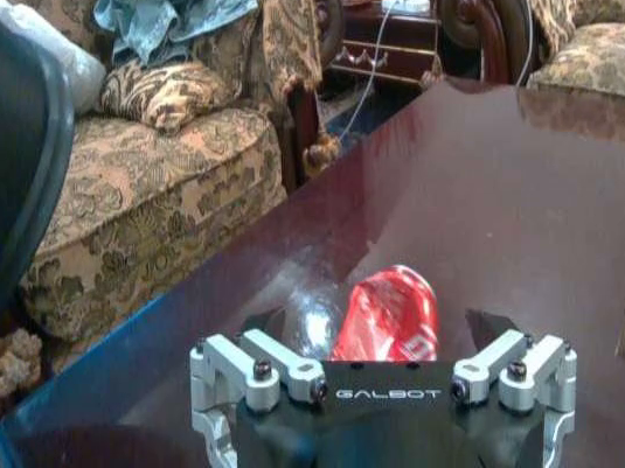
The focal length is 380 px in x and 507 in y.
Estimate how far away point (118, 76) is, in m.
0.99
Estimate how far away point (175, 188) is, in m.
0.76
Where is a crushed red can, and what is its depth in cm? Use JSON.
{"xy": [386, 314], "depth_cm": 27.7}
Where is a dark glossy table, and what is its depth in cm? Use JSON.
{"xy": [540, 176], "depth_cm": 52.5}
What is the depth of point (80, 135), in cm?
90.3
